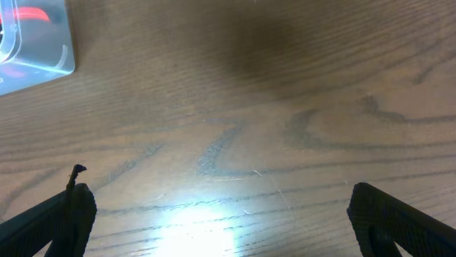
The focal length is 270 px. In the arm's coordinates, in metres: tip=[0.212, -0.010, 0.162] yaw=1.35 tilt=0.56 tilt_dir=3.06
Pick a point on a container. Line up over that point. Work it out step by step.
Container: at (30, 59)
Where the gripper would land: (235, 163)
Gap right in the image ~ -0.173 m
Gap up in the image ~ 0.089 m
Image right, in the arm's axes = (cos(yaw), sin(yaw)) = (cos(1.35), sin(1.35)) = (0.219, 0.976)
Image up, in the arm's axes = (-sin(yaw), cos(yaw)) = (-0.976, 0.219)
Move = gap right * image right + gap up * image up = -0.173 * (0.219, 0.976) + 0.089 * (-0.976, 0.219) = (-0.125, -0.149) m
Goal = tip + move = (0.212, -0.010) + (-0.125, -0.149) = (0.087, -0.159) m
Length of the move = sqrt((-0.125)**2 + (-0.149)**2) = 0.194 m
Already lined up (within 0.02 m)? 0.194 >= 0.02, so no
